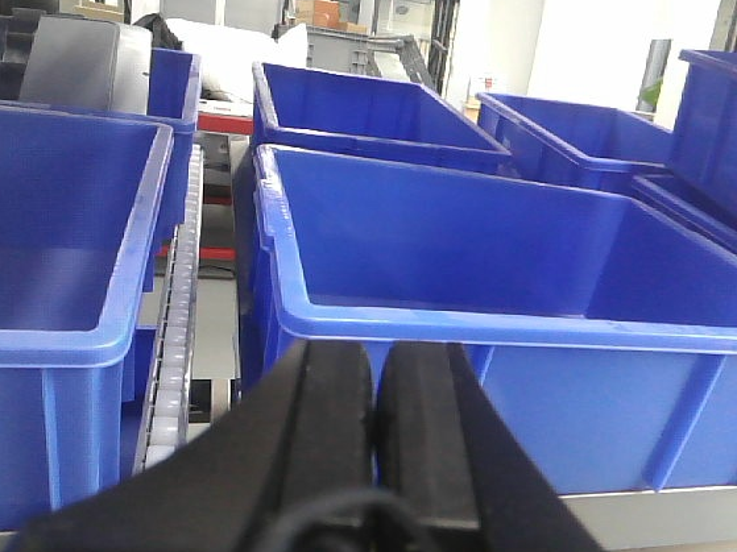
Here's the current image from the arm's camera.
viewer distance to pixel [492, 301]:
0.81 meters.
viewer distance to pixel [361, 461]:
0.09 meters.
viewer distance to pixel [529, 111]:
1.33 meters.
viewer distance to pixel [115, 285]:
0.41 meters.
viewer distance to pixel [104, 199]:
0.73 meters.
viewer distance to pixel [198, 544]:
0.06 meters.
